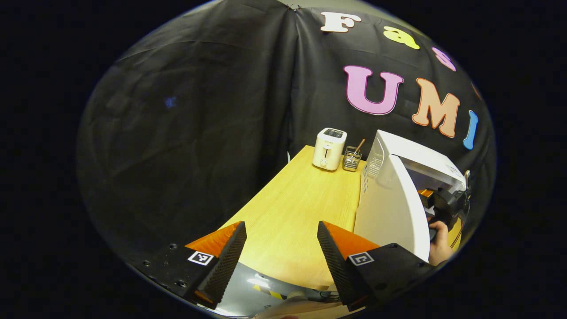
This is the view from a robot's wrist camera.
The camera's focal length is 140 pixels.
- What's the depth of the point at (x=194, y=210) in this frame? Round it.
- 0.42 meters
- How far back from the lens is the point at (x=194, y=132)? Round it.
- 0.37 meters
- In the actual world, the point at (x=192, y=225) is how far from the point at (x=355, y=191)? Round it.
- 0.65 meters
